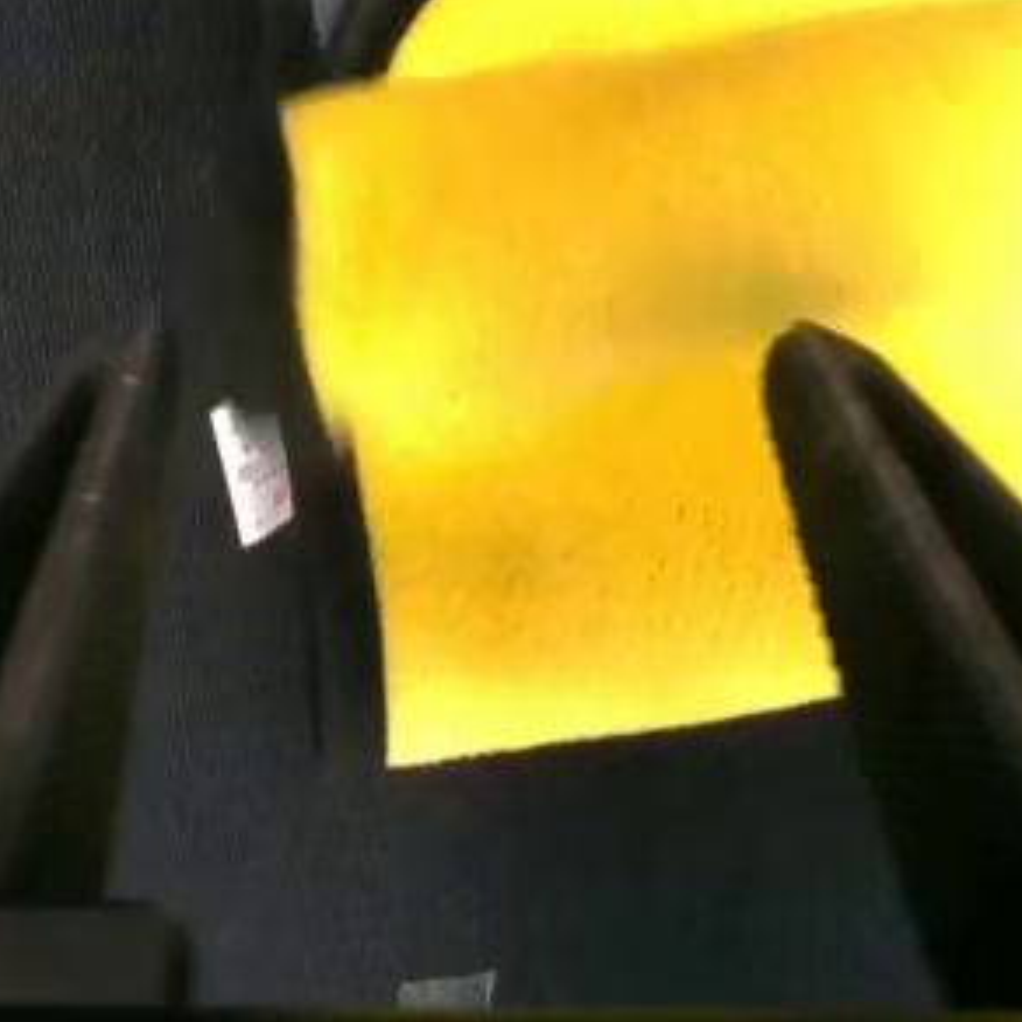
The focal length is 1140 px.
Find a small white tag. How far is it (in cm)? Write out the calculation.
Position in the image: (253, 470)
Opposite edges: (241, 411), (272, 533)
Span in the image = √((272 - 241)² + (533 - 411)²) = 126 px
True span ≈ 2.1 cm
Distance from the camera = focal length · true span / span in the image = 1140 · 2.1 / 126 = 19.0 cm
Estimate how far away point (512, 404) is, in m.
0.167
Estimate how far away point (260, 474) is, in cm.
18.5
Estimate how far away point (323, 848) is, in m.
0.201
